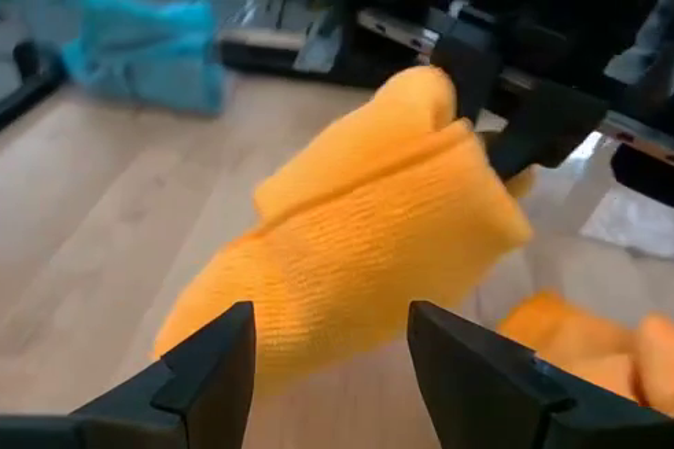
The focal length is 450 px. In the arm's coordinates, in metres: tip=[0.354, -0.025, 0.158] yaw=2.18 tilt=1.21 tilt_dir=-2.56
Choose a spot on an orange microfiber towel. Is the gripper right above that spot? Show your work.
Orange microfiber towel: at (391, 219)
Spot straight below the gripper: below the picture
Offset right in the picture ≈ 0.018 m
Offset up in the picture ≈ 0.033 m
Picture right, in the arm's axes = (cos(yaw), sin(yaw)) = (cos(2.18), sin(2.18)) = (-0.572, 0.820)
Picture up, in the arm's axes = (-sin(yaw), cos(yaw)) = (-0.820, -0.572)
Move = offset right · picture right + offset up · picture up = 0.018 · (-0.572, 0.820) + 0.033 · (-0.820, -0.572) = (-0.037, -0.004) m
New position = tip + move = (0.354, -0.025) + (-0.037, -0.004) = (0.317, -0.029) m
Distance to move = √((-0.037)² + (-0.004)²) = 0.037 m
Lined up (within 0.02 m)? 0.037 ≥ 0.02, so no
